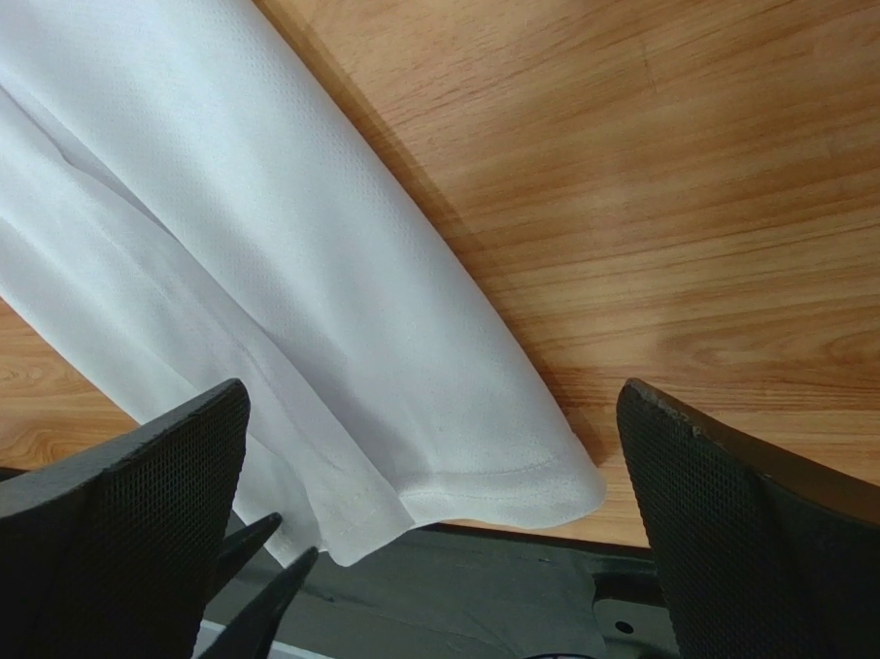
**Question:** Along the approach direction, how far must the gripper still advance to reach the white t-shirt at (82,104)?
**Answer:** 3.5 inches

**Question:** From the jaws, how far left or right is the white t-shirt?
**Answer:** left 4.4 inches

